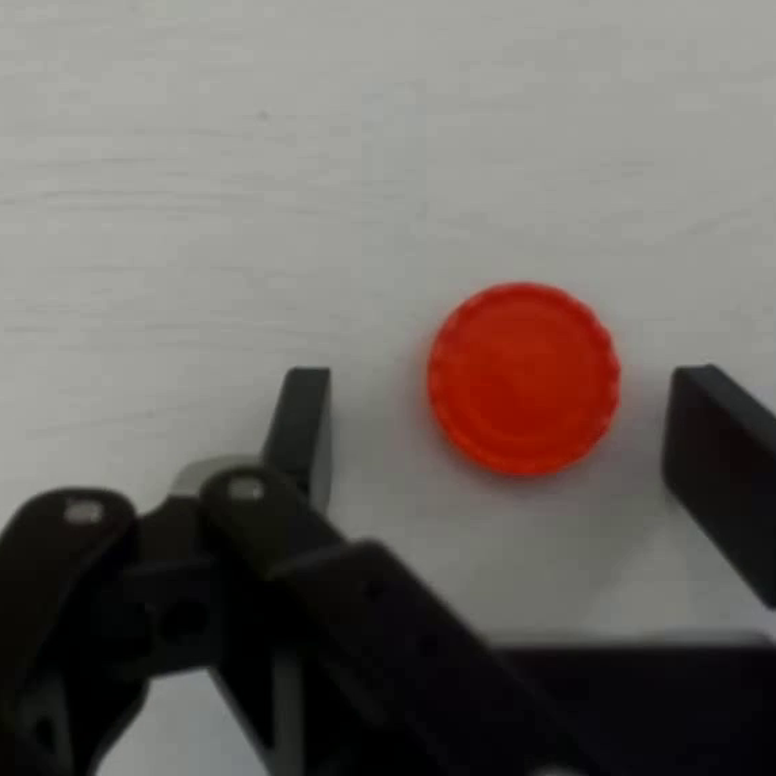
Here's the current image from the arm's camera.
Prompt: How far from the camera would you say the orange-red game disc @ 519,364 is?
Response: 16.7cm

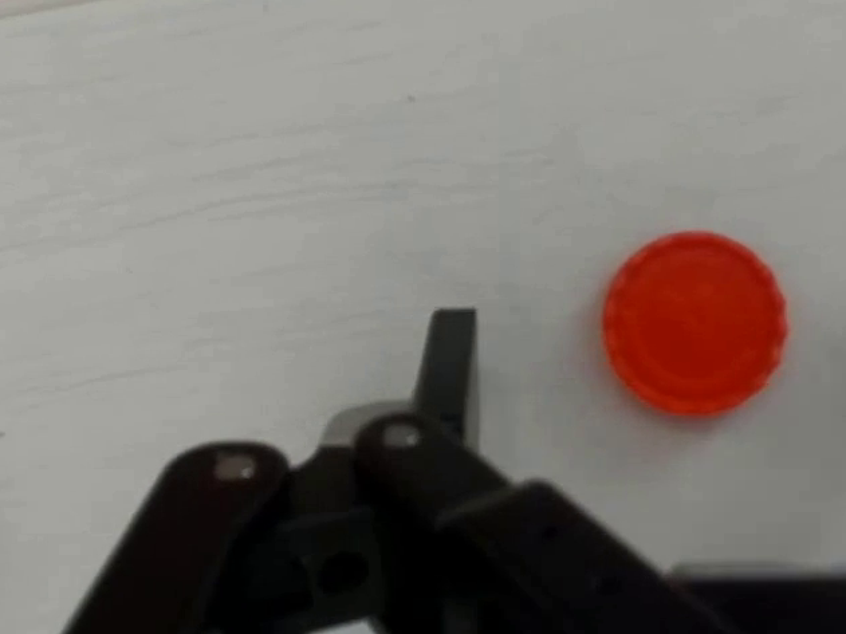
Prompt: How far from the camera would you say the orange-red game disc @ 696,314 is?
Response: 17.2cm

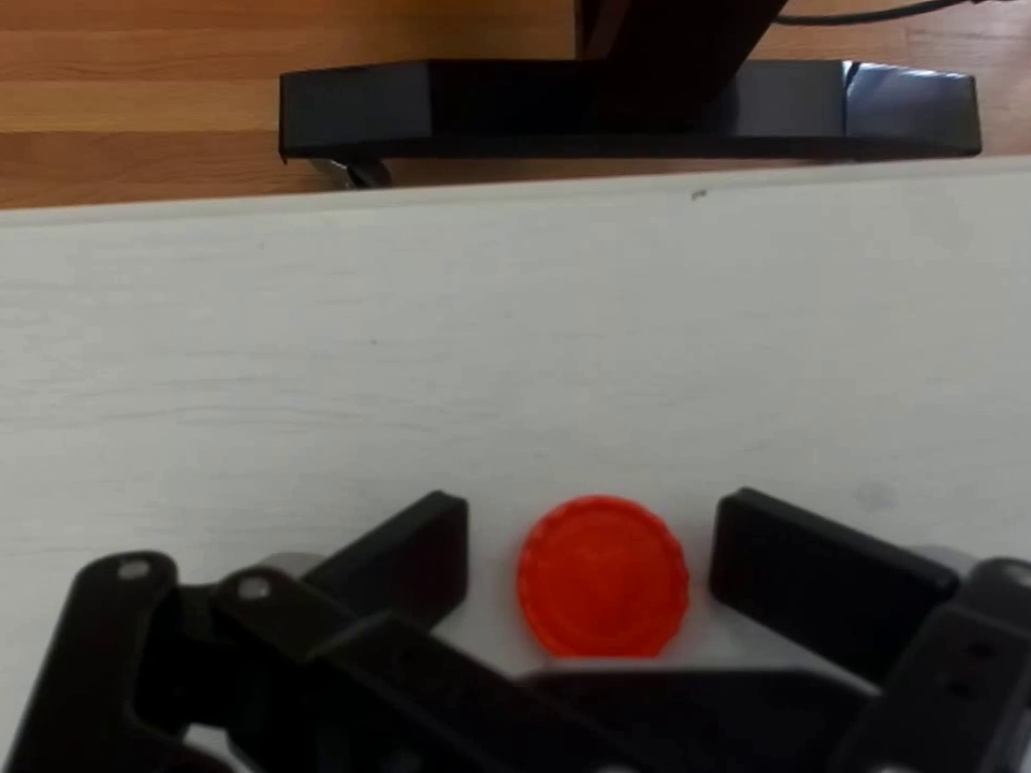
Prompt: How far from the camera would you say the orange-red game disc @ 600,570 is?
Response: 14.7cm

